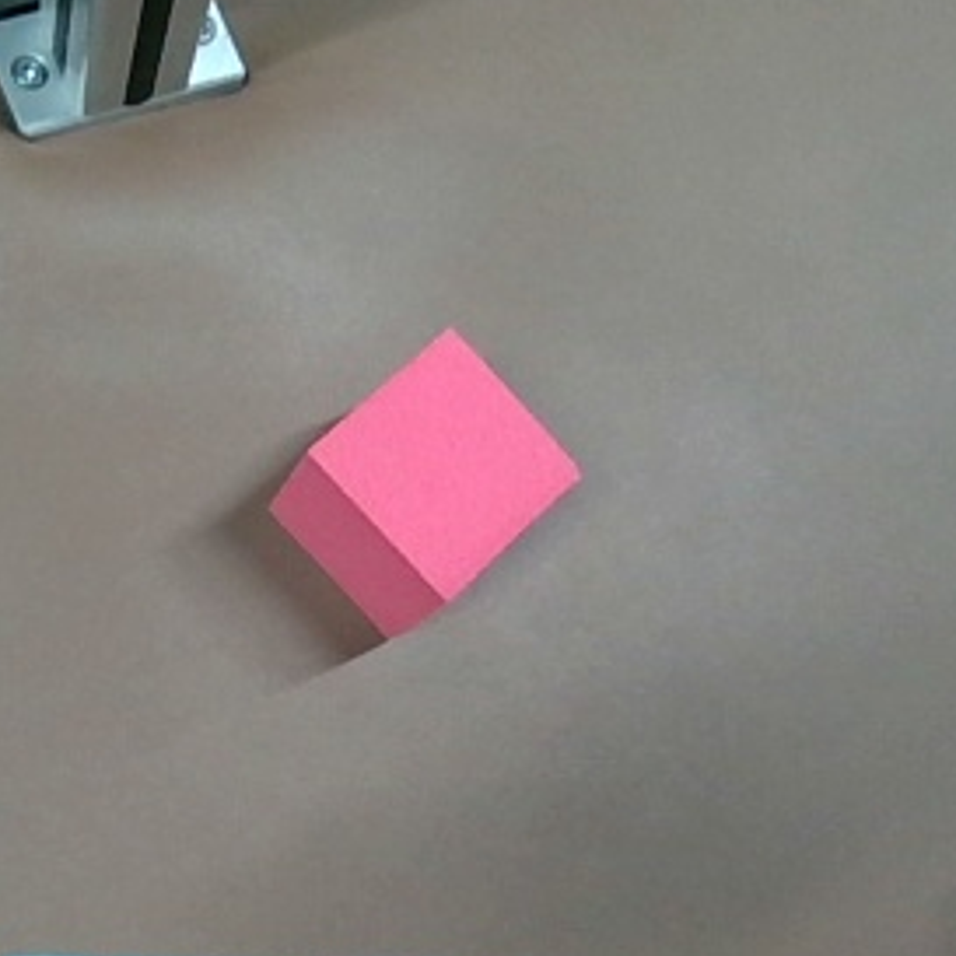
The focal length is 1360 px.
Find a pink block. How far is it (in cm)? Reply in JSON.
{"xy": [435, 470], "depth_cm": 39.3}
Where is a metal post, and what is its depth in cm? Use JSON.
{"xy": [124, 33], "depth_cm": 40.2}
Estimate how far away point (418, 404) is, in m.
0.395
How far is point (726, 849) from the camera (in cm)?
46.2
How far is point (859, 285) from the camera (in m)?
0.512
